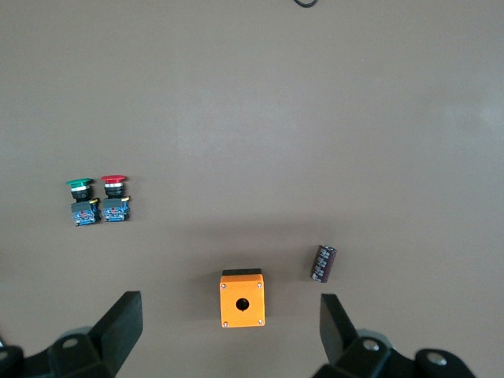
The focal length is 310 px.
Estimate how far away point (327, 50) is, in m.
0.530
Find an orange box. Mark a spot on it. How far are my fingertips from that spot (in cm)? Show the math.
Where the fingertips would meet: pixel (233, 301), depth ≈ 16.4 cm
Orange box: pixel (242, 285), depth ≈ 50.0 cm
Forward = object depth − fingertip depth = 50.0 − 16.4 = 33.6 cm
Right of the fingertips ≈ -0.9 cm
Down from the fingertips ≈ 9.7 cm
Total distance = √(forward² + right² + down²) = √(33.6² + (-0.9)² + 9.7²) = 35.0 cm
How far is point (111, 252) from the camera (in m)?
0.549
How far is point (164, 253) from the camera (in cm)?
55.3
